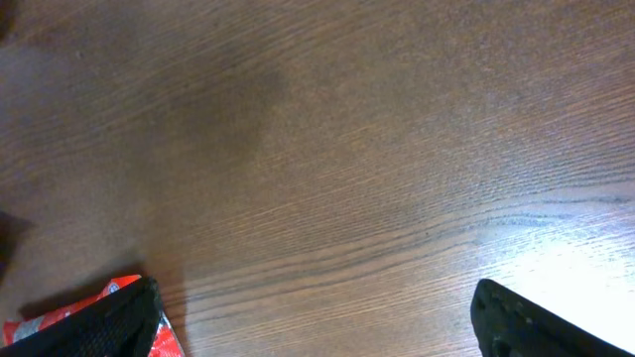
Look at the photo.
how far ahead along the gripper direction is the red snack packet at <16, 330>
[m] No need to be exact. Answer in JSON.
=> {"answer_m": 0.12}
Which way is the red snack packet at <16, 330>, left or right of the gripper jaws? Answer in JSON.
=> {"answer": "left"}
